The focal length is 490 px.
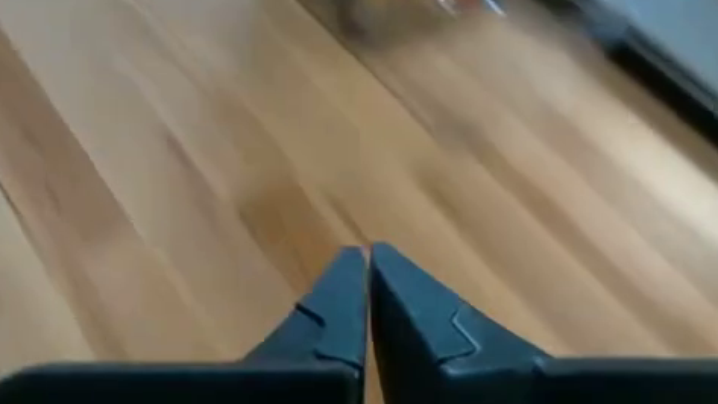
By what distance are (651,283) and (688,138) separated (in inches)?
4.47

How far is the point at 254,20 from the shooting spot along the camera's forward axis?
0.312 metres

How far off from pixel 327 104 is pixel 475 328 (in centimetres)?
24.0

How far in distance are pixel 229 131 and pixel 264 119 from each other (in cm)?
2.1

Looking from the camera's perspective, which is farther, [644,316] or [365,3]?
[365,3]

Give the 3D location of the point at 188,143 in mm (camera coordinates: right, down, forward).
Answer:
(-94, -32, 265)

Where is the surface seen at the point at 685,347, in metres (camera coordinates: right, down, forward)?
(0.167, 0.074, 0.270)

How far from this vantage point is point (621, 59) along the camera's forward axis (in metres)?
0.354

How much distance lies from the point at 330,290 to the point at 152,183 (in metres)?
0.202

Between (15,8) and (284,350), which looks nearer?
(284,350)

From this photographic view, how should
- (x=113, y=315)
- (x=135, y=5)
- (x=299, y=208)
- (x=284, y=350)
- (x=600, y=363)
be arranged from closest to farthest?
(x=600, y=363)
(x=284, y=350)
(x=113, y=315)
(x=299, y=208)
(x=135, y=5)

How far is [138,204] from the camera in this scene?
0.245 metres

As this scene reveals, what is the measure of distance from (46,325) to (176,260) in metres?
0.063

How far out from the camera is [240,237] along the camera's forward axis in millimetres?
248

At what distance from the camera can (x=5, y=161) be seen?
240mm

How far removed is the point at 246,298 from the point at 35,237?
4.22 inches

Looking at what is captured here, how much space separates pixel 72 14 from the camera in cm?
28.7

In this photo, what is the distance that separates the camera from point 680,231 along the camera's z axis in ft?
0.987

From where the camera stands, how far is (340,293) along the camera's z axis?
79mm

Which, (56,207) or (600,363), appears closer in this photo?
(600,363)

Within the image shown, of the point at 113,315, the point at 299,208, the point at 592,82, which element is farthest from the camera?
the point at 592,82

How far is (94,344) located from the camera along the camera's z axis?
21.4cm

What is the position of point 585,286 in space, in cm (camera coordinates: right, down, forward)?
(11.9, 4.4, 27.4)
